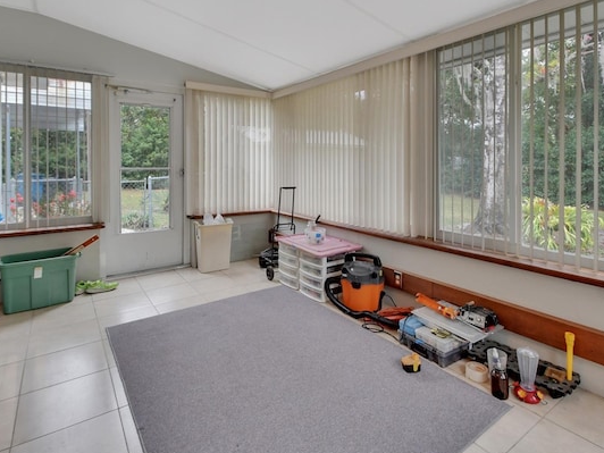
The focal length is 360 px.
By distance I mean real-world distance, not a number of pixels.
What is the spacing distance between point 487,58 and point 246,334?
2.75 meters

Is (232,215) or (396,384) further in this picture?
(232,215)

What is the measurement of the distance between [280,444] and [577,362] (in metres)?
1.81

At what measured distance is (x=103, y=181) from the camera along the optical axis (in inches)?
162

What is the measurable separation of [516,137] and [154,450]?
9.10ft

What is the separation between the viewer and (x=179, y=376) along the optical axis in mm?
2345

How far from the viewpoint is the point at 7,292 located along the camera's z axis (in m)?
3.35

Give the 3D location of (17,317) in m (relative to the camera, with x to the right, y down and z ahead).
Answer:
(-2.49, 0.80, 3.32)

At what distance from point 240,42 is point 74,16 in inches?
63.0

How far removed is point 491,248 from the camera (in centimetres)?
264

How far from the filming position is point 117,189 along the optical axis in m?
4.31

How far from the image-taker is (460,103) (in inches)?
108

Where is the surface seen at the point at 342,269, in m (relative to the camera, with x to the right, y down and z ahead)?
(0.38, 0.40, 3.38)

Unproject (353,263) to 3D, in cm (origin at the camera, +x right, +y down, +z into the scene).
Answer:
(49, 35, 338)

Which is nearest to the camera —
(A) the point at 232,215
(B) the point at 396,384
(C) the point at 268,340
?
(B) the point at 396,384

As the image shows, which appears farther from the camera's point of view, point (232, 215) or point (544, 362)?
point (232, 215)

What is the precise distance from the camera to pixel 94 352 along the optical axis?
268cm

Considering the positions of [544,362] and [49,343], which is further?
[49,343]

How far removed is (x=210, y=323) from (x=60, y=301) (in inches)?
63.6

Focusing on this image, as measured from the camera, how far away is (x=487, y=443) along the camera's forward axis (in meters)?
1.71

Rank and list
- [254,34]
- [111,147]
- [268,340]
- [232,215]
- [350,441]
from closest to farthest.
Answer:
[350,441] → [268,340] → [254,34] → [111,147] → [232,215]

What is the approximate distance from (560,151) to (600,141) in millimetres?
199

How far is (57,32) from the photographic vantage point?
3756mm
